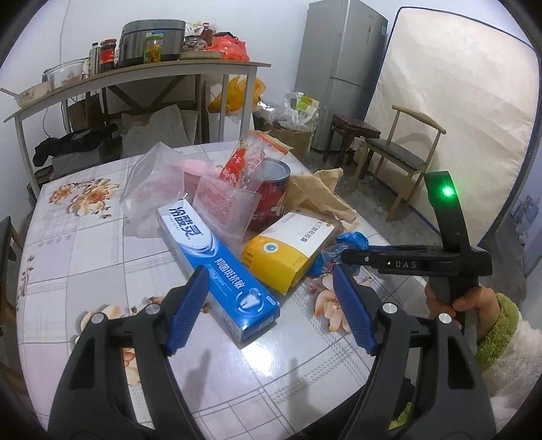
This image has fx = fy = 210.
1. How far does the camera sit from point (173, 80) (metres)? Leave out the unit.
1.20
2. Which sits closer to the camera, point (133, 236) or point (261, 317), in this frame?
point (261, 317)
3. Point (247, 370) is how far from point (133, 236) (metres)? Leave out the unit.
0.23
4. Looking at this photo, would you say point (349, 56) is nearer to the camera than point (210, 353)?
no
5. In terms of depth, which comes first from the camera: point (247, 370) or point (140, 191)?
point (247, 370)
